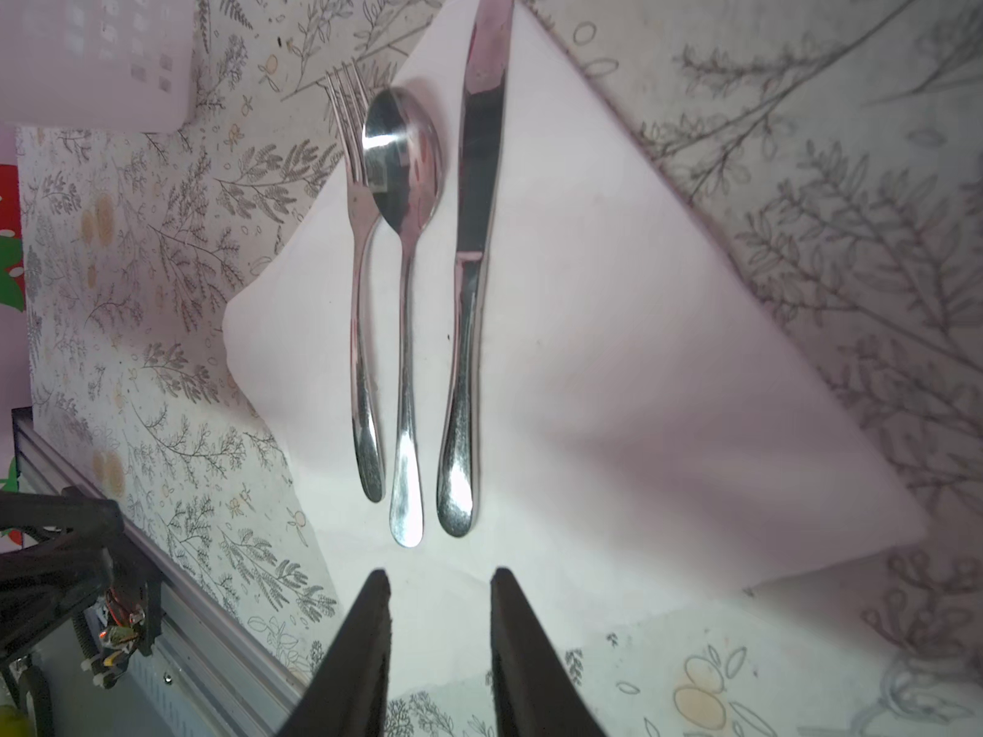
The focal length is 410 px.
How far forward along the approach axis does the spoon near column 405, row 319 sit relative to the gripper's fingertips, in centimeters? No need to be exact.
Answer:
Looking down the gripper's axis, the fingertips are behind the spoon near column 405, row 319 by 9 cm.
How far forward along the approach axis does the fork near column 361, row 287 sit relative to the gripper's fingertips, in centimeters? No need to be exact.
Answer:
Looking down the gripper's axis, the fingertips are behind the fork near column 361, row 287 by 11 cm.
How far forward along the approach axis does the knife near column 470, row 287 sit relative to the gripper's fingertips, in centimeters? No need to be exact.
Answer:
Looking down the gripper's axis, the fingertips are behind the knife near column 470, row 287 by 8 cm.
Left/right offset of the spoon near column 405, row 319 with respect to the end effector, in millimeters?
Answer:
Lining my fingers up with the spoon near column 405, row 319 takes a sideways move of 12 mm to the left.
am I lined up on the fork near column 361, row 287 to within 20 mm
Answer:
no
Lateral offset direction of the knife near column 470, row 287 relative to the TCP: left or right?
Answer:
To bring the tool in line with the knife near column 470, row 287, nudge it right.
